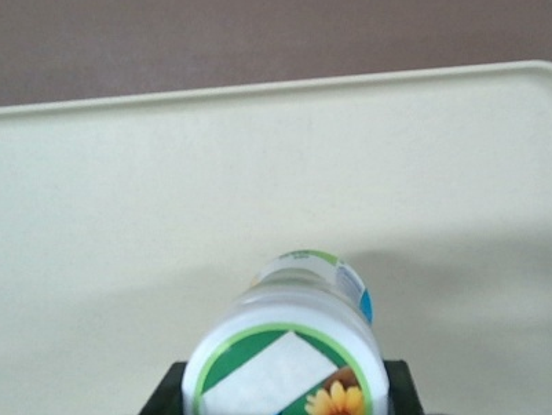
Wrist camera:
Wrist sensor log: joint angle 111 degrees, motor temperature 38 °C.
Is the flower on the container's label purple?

No, it's yellow-orange.

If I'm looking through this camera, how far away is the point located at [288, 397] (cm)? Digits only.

13.7

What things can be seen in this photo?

A white container with a printed label, a pale tray, a brownish surface and dark gripper fingers.

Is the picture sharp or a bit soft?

A bit soft and grainy.

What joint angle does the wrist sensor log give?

111 degrees.

